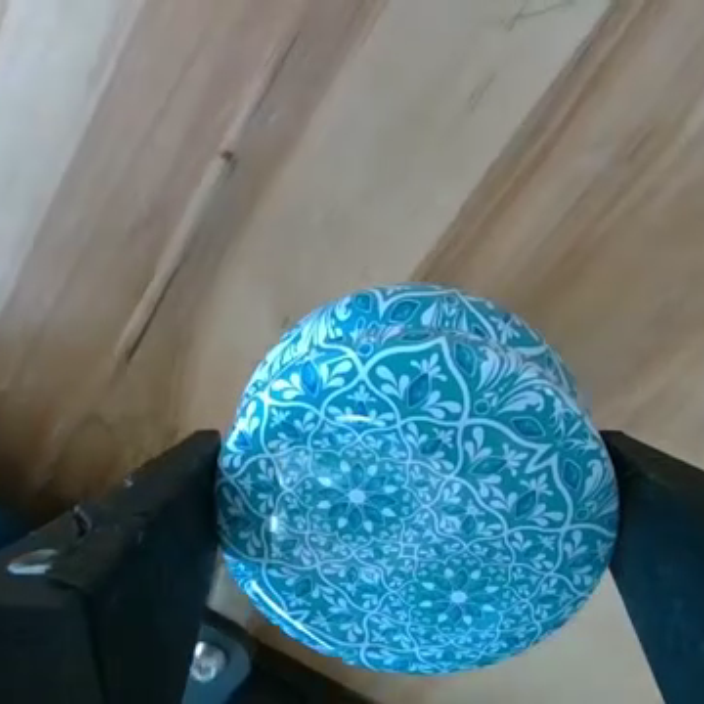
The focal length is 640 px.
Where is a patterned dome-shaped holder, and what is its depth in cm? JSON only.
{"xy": [417, 480], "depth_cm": 9.2}
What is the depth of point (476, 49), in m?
0.115
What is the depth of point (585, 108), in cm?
11.8
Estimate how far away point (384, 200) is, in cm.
13.0
